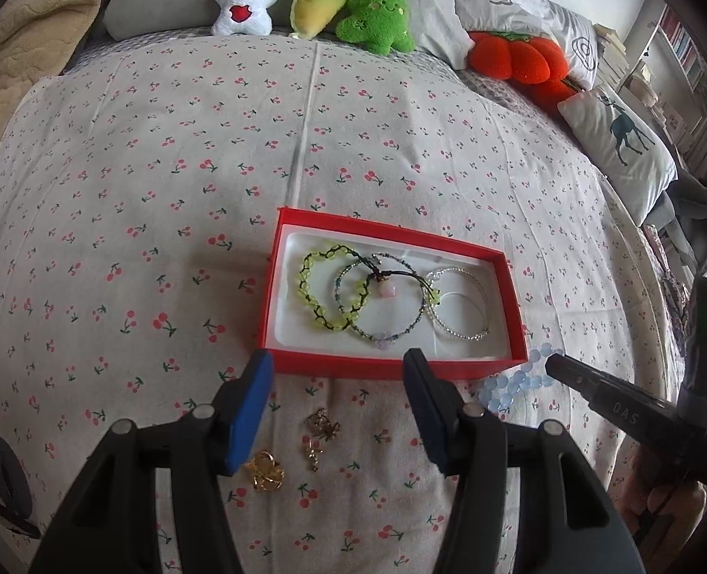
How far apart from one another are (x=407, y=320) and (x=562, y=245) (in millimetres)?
318

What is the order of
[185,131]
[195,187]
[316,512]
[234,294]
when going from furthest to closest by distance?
[185,131] > [195,187] > [234,294] > [316,512]

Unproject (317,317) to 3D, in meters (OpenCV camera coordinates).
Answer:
(-0.021, 0.018, 0.167)

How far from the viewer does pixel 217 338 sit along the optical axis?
0.17m

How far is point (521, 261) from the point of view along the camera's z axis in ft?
0.94

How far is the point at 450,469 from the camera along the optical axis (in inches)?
2.54

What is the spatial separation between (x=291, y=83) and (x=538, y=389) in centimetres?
43.2

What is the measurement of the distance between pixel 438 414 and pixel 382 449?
12.3cm

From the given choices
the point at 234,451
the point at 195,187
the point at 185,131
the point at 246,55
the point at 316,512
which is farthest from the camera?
the point at 246,55

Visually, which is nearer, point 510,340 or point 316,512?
point 316,512

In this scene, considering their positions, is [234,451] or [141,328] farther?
[141,328]

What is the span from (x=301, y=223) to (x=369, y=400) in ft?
0.42

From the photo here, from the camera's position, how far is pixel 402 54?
0.47m

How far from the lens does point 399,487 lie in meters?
0.17

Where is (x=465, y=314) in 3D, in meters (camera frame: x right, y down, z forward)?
(0.083, 0.020, 0.202)

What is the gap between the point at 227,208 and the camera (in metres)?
0.21

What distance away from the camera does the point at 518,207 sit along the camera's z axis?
0.34m

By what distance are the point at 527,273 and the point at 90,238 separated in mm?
435

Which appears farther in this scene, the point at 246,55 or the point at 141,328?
the point at 246,55

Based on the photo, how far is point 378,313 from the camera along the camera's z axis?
18.1 centimetres

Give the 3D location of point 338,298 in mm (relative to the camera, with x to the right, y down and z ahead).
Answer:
(-9, 7, 176)

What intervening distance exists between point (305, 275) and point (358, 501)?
0.16m

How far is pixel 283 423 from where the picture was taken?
166 mm
